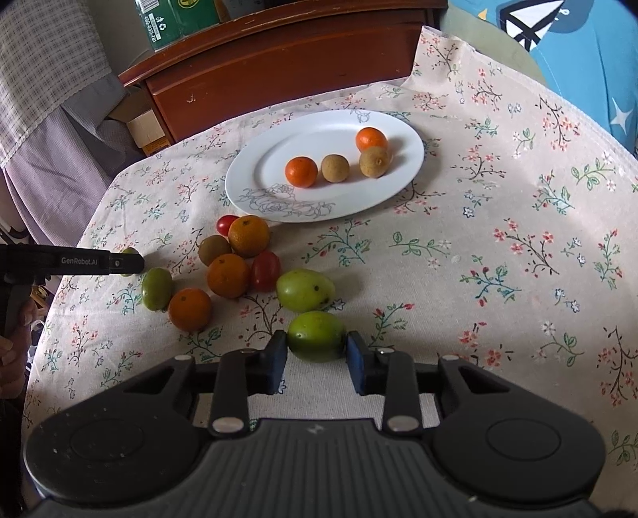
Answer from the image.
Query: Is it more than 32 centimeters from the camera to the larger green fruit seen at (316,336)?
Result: No
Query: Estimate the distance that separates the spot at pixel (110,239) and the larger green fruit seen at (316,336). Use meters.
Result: 0.327 meters
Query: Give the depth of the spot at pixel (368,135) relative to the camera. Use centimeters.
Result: 25.6 centimeters
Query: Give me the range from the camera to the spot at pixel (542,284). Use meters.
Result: 0.159 meters
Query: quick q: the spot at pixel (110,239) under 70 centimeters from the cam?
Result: Yes
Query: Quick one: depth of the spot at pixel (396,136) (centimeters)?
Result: 28.3 centimeters
